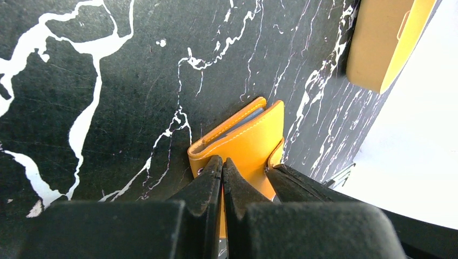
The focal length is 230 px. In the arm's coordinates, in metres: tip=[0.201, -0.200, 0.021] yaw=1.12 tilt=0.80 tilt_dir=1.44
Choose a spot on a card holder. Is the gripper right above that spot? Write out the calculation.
Card holder: pixel (246, 141)
Where the gripper would land: (210, 151)
Gap right in the image: about 0.021 m
Gap up in the image: about 0.005 m
Image right, in the arm's axes = (cos(yaw), sin(yaw)) = (cos(1.12), sin(1.12)) = (0.436, 0.900)
Image up, in the arm's axes = (-sin(yaw), cos(yaw)) = (-0.900, 0.436)
Move = gap right * image right + gap up * image up = 0.021 * (0.436, 0.900) + 0.005 * (-0.900, 0.436) = (0.005, 0.021) m
New position = tip + move = (0.201, -0.200) + (0.005, 0.021) = (0.206, -0.179) m
Distance to move = sqrt(0.005^2 + 0.021^2) = 0.022 m
Lined up (within 0.02 m)? 0.022 >= 0.02, so no
